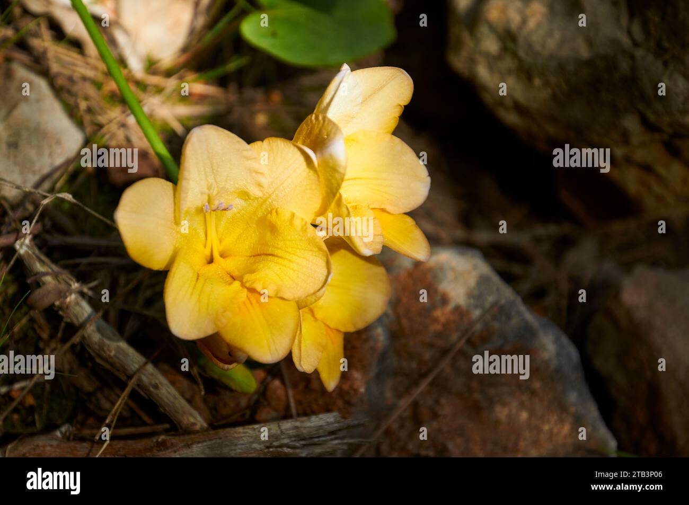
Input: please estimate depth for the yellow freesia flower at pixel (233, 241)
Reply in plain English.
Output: The estimated depth of the yellow freesia flower at pixel (233, 241) from the camera is 218 mm.
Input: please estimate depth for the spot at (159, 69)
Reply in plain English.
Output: The estimated depth of the spot at (159, 69) from the camera is 328 mm.
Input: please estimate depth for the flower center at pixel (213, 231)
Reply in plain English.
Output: The estimated depth of the flower center at pixel (213, 231) from the camera is 213 mm.
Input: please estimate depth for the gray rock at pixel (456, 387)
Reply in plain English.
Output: The estimated depth of the gray rock at pixel (456, 387) from the camera is 269 mm.
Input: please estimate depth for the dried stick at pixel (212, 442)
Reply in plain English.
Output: The estimated depth of the dried stick at pixel (212, 442) from the camera is 236 mm.
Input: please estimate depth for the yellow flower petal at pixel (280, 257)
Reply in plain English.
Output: The estimated depth of the yellow flower petal at pixel (280, 257) from the camera is 211 mm.
